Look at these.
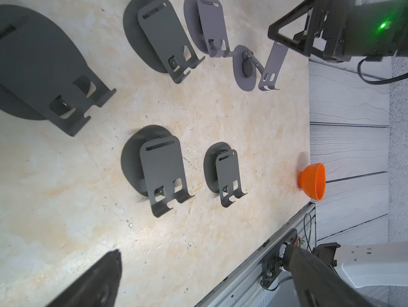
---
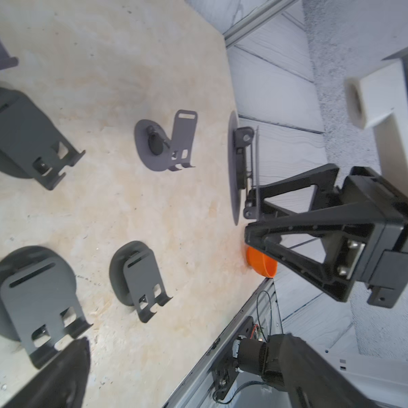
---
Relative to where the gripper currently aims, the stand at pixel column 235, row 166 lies 4.3 centimeters to the right and 4.1 centimeters up.
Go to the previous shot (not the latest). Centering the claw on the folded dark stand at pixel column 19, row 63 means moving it 13.8 centimeters to the left and 8.2 centimeters up.
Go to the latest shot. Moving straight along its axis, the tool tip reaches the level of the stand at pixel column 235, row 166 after 11.2 centimeters.
